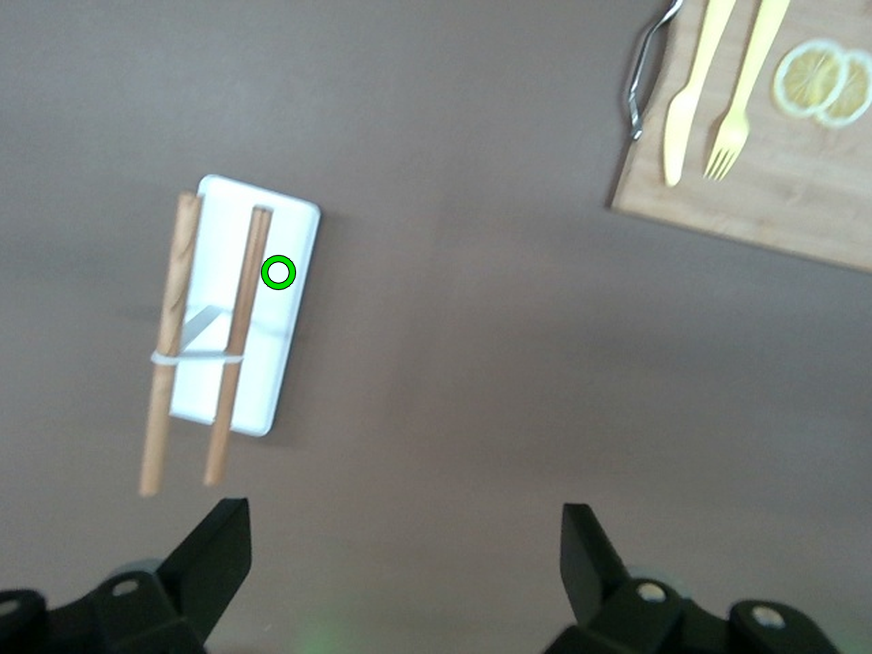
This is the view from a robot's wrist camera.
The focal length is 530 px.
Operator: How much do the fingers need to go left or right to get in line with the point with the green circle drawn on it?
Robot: 5.5 inches left
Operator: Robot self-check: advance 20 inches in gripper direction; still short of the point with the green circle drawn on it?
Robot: no
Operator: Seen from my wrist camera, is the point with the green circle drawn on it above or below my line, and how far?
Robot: 3.5 inches up
